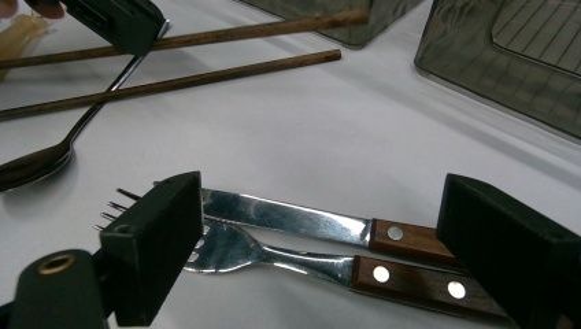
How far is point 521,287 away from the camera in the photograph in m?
0.063

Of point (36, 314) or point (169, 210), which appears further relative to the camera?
point (169, 210)

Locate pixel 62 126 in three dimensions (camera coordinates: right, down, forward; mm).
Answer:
(-142, -23, 185)

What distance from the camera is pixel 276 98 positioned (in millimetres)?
188

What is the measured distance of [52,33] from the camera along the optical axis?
0.835 feet

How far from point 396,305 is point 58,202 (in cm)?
16.8

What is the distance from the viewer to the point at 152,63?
0.218 meters

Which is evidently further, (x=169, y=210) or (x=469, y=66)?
(x=469, y=66)

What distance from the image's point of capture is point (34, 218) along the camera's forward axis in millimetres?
147

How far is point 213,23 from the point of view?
246 millimetres

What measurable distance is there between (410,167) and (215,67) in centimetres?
14.6

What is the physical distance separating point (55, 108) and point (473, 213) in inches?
9.41

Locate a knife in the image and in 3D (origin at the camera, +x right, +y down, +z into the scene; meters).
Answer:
(295, 218), at (0.002, 0.025, 0.135)

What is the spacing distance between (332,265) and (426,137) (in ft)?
0.293

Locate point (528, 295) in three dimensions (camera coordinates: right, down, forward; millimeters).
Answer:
(49, 27, 61)

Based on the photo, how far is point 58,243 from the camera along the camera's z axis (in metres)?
0.138

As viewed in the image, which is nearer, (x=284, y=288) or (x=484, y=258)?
(x=484, y=258)

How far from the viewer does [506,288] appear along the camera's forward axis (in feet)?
0.220
